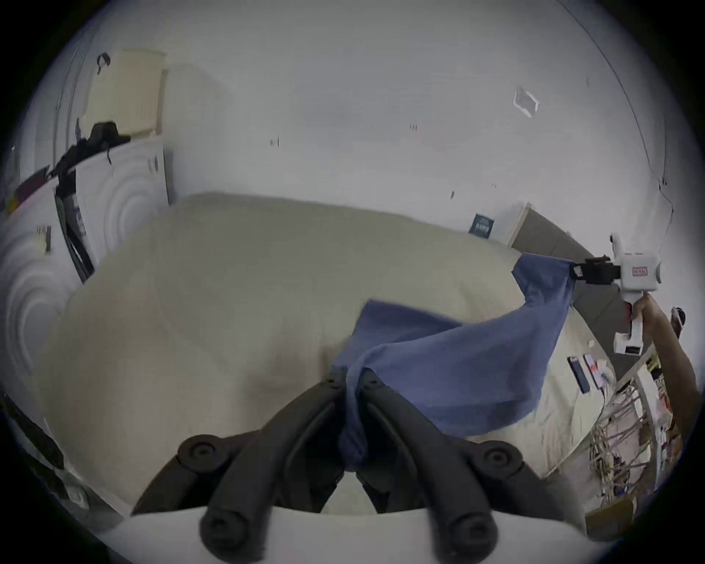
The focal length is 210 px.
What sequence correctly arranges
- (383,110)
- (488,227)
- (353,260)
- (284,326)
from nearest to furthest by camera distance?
(284,326) → (353,260) → (383,110) → (488,227)

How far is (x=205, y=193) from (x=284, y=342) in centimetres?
104.2

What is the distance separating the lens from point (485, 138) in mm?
823

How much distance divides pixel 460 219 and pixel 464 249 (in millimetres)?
386

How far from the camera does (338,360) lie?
327mm

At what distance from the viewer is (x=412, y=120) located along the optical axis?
788 millimetres

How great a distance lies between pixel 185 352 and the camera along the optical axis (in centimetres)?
26.9

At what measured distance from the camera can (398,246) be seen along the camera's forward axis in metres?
0.735

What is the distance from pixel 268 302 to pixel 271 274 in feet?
0.295

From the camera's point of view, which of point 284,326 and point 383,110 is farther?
point 383,110

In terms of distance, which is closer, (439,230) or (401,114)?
(401,114)

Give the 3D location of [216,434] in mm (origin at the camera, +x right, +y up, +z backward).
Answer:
(-188, -208, -195)

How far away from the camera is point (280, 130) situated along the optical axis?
779 millimetres

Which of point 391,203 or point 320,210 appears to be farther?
point 391,203

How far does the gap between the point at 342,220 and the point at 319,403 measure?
82.3 centimetres

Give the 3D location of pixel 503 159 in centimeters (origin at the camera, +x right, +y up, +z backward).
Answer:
(90.6, 74.4, -89.4)

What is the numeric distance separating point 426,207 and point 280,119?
898mm

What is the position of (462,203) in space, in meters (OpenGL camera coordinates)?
(0.657, 0.478, -1.082)

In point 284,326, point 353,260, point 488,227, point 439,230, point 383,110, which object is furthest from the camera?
point 488,227

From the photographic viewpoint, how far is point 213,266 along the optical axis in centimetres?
44.5

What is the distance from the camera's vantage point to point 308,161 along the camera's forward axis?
0.896 metres

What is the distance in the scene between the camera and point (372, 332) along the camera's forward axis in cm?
38.5

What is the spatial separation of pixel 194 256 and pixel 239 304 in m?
0.248
